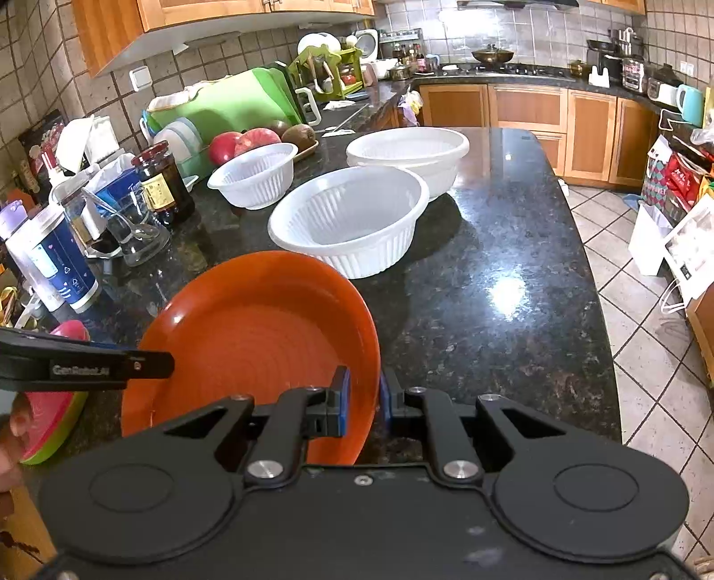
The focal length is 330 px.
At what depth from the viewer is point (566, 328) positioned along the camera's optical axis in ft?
0.662

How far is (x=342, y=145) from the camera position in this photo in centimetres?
55.9

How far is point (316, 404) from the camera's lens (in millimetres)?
98

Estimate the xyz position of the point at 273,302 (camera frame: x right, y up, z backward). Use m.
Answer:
(-0.058, -0.005, -0.199)

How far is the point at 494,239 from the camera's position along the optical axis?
0.286 meters

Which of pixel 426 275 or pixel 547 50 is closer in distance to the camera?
pixel 426 275

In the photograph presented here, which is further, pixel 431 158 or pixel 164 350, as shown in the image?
pixel 431 158

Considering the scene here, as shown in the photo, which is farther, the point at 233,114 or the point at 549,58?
the point at 549,58

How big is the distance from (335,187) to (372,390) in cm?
22.3

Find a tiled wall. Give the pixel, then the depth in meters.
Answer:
[500,26], 1.943 meters

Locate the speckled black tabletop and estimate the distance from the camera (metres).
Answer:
(500,286), 0.243 metres

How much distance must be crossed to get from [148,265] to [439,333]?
0.396 m

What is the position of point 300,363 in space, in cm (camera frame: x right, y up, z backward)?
(-3.6, -3.7, -17.2)

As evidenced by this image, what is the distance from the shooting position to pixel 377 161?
295 mm

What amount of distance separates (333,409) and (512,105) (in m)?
2.582

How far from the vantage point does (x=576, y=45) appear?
1.788 m

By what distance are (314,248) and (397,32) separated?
9.775 ft

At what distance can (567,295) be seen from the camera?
0.222m

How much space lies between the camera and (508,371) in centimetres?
19.0
